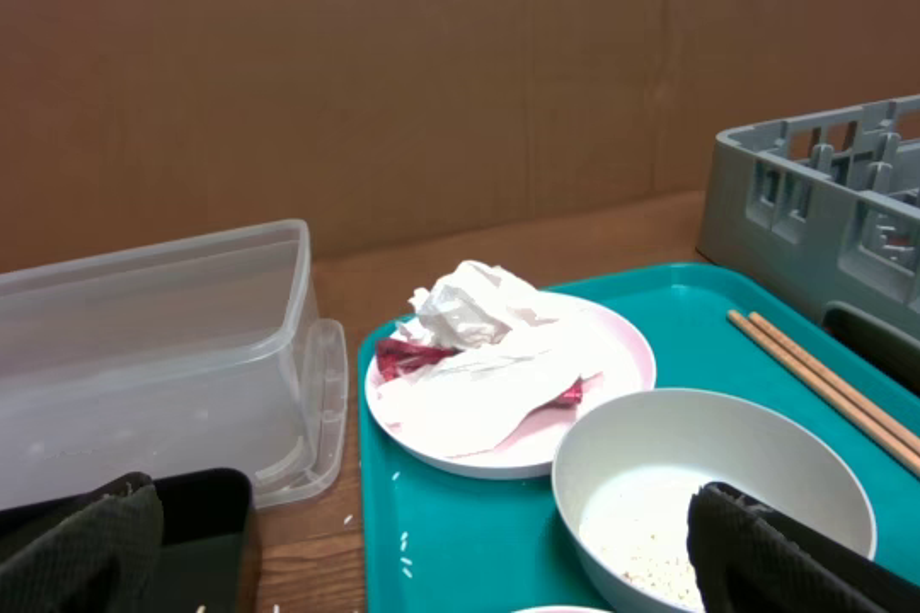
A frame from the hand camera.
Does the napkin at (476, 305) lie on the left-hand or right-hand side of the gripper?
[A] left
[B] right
B
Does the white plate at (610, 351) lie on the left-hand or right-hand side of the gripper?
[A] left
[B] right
B
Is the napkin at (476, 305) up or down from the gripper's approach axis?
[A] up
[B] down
B
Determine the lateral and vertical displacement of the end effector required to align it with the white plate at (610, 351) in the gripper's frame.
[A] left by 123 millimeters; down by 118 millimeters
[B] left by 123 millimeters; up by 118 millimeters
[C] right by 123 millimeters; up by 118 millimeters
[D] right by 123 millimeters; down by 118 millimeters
D
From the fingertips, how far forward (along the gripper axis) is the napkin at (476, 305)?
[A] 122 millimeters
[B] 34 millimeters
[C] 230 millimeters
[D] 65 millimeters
C
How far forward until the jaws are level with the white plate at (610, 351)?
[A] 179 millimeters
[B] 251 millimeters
B
